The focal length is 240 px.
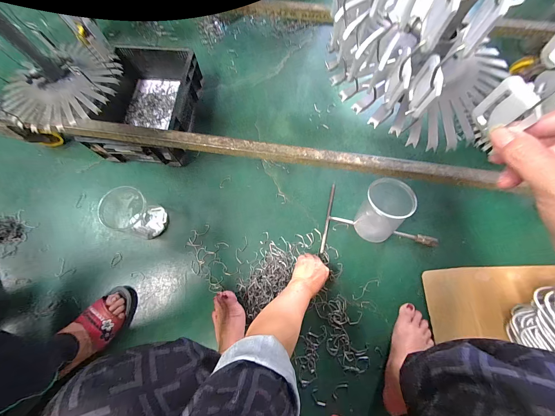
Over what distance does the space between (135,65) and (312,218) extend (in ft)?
2.51

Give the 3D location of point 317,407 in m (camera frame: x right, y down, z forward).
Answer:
(0.085, 0.429, 0.519)

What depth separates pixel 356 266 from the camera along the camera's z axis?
61.2 cm

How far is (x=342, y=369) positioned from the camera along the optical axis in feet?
1.79

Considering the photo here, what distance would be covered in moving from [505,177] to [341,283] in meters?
0.47

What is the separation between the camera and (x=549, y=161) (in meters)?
0.15

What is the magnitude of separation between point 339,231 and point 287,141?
303 mm

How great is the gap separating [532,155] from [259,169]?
594 millimetres

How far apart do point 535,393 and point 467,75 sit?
297 millimetres

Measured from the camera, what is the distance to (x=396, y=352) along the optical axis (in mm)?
523

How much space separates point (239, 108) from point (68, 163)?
55.3cm

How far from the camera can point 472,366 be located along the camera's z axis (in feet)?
0.77

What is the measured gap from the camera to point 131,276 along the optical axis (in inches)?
24.16

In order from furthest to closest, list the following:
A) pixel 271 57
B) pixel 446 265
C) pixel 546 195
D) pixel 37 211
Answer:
pixel 271 57
pixel 37 211
pixel 446 265
pixel 546 195

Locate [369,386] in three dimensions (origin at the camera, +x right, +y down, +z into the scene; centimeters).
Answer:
(20.1, 39.1, 53.0)

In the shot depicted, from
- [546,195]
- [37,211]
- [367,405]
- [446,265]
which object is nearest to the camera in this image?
[546,195]

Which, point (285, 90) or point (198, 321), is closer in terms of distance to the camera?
point (198, 321)

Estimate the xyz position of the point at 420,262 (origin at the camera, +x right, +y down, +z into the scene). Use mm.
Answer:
(364, 138, 614)

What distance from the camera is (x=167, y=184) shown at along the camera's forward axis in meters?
0.69

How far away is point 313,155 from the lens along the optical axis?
53.7 cm

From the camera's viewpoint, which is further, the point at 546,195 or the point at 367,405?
the point at 367,405

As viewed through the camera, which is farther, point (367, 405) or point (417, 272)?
point (417, 272)

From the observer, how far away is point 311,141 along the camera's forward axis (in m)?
0.72
